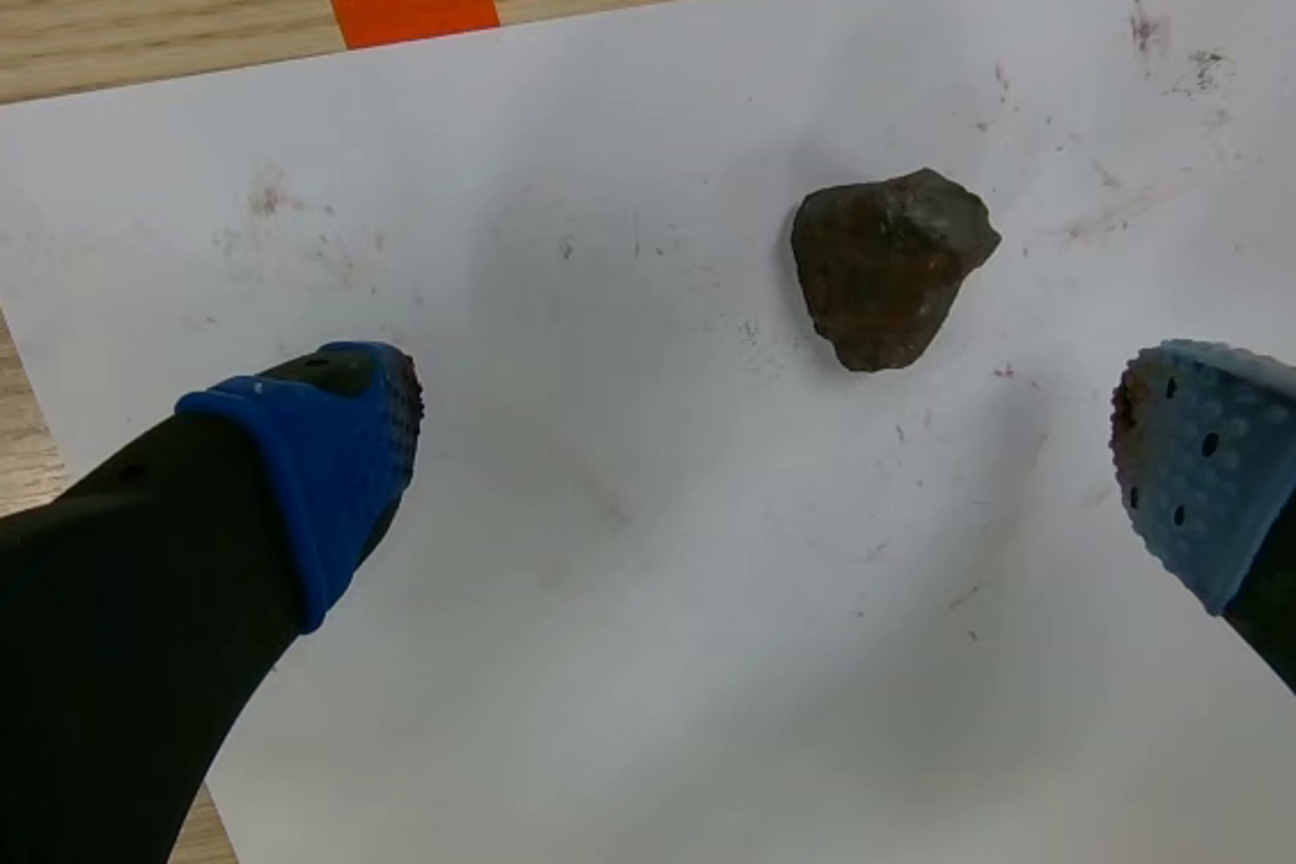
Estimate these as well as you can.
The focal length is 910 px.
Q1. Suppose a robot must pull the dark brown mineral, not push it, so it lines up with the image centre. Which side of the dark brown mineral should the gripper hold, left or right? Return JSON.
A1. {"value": "left"}

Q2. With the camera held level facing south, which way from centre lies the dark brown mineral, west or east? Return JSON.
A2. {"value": "west"}

